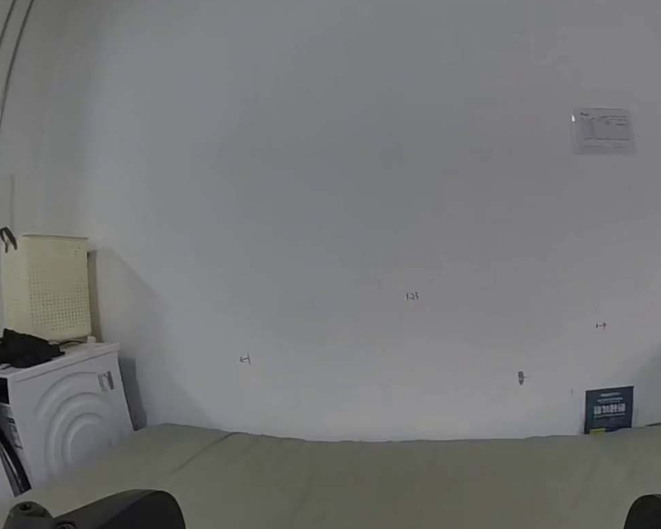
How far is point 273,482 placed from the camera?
945mm

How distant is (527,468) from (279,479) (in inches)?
26.63

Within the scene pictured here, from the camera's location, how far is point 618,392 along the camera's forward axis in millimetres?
971

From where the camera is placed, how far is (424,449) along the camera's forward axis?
1.063m

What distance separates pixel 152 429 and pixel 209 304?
564 mm

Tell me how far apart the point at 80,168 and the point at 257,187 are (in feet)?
3.796

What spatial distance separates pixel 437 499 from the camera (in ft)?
2.529

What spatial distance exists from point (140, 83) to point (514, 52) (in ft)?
5.357

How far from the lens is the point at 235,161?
4.750ft

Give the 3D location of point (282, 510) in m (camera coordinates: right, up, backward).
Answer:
(-0.137, -0.574, -0.803)

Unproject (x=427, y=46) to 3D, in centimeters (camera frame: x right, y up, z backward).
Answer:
(30.3, 77.3, -121.2)

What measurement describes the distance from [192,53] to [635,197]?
1.843 metres

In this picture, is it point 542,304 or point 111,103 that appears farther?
point 111,103

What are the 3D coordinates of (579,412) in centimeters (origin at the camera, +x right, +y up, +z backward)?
(79.8, -47.2, -101.6)

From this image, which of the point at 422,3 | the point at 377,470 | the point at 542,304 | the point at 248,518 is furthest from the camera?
the point at 422,3

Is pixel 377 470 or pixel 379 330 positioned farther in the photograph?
pixel 379 330

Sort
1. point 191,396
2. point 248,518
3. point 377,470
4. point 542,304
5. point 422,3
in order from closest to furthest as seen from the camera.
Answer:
point 248,518
point 377,470
point 542,304
point 422,3
point 191,396

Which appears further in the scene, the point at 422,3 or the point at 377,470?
the point at 422,3

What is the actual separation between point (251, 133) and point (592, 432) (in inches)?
63.86

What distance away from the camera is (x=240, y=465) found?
106.7 cm

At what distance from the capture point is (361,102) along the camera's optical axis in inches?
50.64

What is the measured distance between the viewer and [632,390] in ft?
3.128

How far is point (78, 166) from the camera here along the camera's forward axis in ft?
5.900
